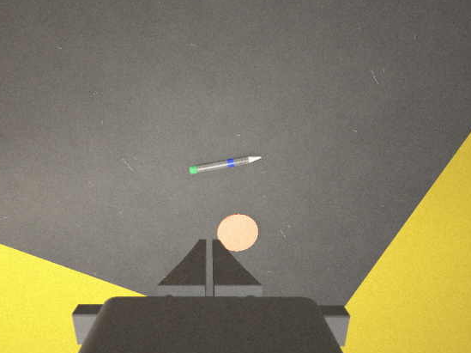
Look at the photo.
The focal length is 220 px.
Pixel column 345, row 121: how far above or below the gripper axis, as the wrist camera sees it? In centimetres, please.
6.1 cm up
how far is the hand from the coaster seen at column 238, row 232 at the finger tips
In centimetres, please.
around 33.5 cm
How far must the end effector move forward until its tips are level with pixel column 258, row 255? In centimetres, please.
around 28.8 cm
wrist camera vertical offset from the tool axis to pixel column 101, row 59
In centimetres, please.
16.8 cm up
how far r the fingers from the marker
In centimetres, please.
around 27.5 cm
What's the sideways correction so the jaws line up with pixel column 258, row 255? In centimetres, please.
11.0 cm right
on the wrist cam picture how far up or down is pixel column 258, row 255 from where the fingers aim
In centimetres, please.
22.8 cm down
